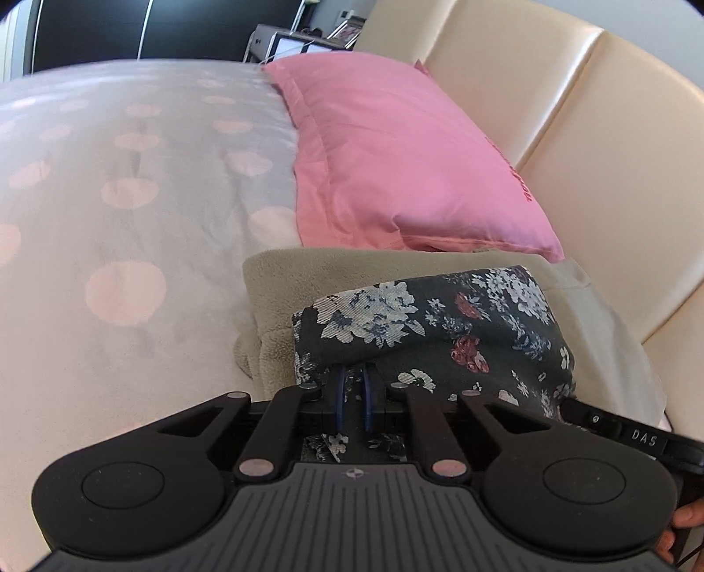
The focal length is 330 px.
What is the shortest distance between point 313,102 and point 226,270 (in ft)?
1.527

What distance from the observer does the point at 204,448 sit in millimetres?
63

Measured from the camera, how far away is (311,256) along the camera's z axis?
0.194 m

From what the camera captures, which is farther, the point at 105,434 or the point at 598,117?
the point at 598,117

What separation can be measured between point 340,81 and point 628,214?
2.086 feet

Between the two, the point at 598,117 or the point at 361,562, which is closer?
the point at 361,562

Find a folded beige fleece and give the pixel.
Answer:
[291, 273]

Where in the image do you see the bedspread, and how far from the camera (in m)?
(110, 198), 0.276 m

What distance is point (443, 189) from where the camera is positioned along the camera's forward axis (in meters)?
0.397

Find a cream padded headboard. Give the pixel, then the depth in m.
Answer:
[572, 110], 0.505 m

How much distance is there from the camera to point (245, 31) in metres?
1.364

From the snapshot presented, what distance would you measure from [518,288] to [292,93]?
69.3 cm

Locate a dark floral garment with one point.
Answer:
(440, 326)

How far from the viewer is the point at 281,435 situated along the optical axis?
0.073 m

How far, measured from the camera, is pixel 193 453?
6.0cm

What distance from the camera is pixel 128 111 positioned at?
0.424m

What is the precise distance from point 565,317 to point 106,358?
1.366ft

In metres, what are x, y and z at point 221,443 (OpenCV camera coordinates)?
(-0.032, 0.037, 0.070)

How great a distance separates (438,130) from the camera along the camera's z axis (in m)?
0.475

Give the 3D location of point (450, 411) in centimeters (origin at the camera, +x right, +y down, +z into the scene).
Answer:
(2.9, 3.5, 9.0)

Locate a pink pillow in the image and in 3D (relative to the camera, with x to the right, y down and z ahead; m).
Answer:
(396, 159), at (0.057, -0.181, 0.413)

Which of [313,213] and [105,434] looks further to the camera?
[313,213]
